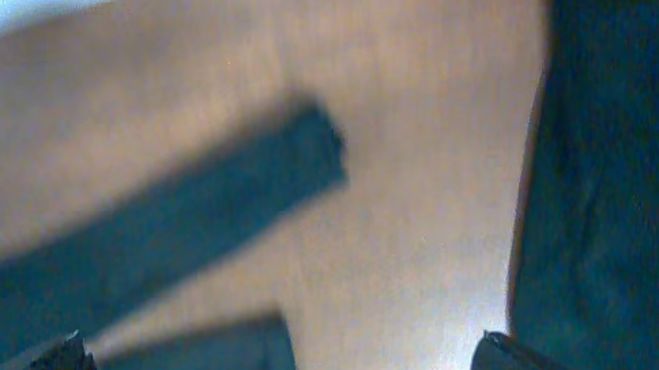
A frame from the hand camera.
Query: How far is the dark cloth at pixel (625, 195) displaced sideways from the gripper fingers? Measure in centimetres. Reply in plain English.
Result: 22.2 centimeters to the right or so.
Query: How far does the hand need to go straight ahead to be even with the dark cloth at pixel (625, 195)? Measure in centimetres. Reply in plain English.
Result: Around 18.7 centimeters to go.
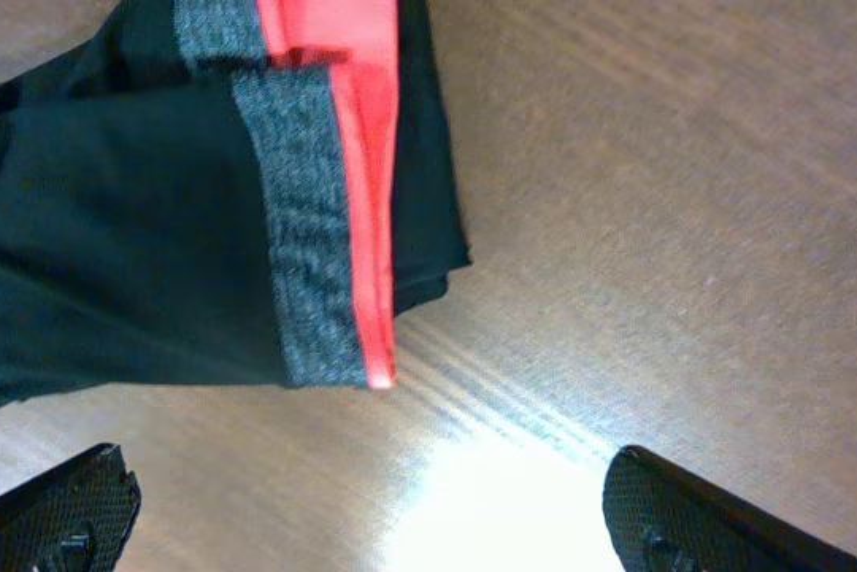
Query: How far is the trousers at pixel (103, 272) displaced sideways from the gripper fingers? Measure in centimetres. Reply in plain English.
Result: 11.8 centimeters to the left or so.
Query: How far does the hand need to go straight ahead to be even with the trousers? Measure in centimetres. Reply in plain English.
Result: Around 13.6 centimeters to go.
